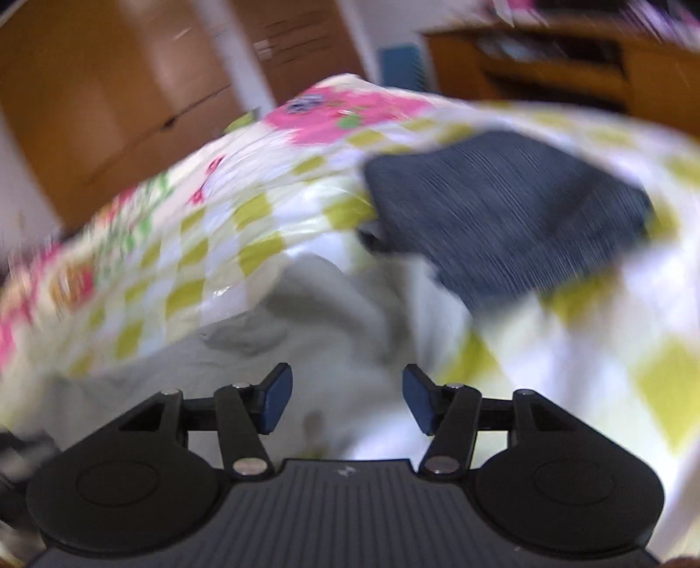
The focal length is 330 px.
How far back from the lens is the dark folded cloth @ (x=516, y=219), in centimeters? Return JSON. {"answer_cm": 21.9}
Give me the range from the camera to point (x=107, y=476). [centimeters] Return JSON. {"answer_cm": 4.2}
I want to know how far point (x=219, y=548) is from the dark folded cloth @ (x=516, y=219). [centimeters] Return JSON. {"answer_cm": 25.6}
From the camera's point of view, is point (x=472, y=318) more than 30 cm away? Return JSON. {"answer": false}
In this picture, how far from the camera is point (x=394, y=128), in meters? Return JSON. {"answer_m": 0.533}
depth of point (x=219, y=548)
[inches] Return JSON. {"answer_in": 1.4}
